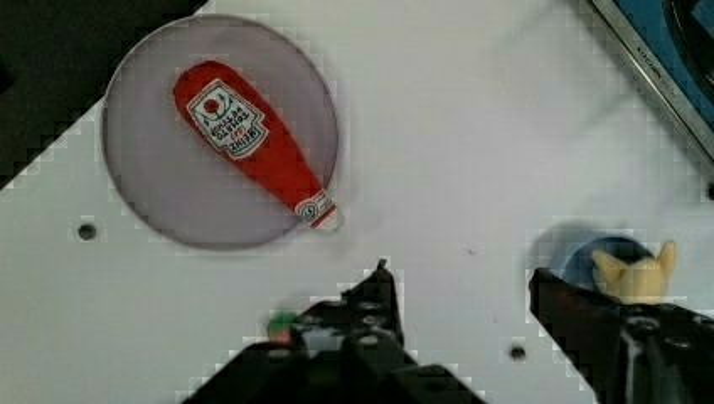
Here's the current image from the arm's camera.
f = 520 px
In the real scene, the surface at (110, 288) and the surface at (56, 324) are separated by seven centimetres, point to point.
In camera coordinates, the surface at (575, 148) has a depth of fifty-seven centimetres.
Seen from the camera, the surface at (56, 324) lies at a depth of fifty-six centimetres.
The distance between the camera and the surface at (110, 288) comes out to fifty-six centimetres.
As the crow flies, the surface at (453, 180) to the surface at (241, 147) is twenty-three centimetres.
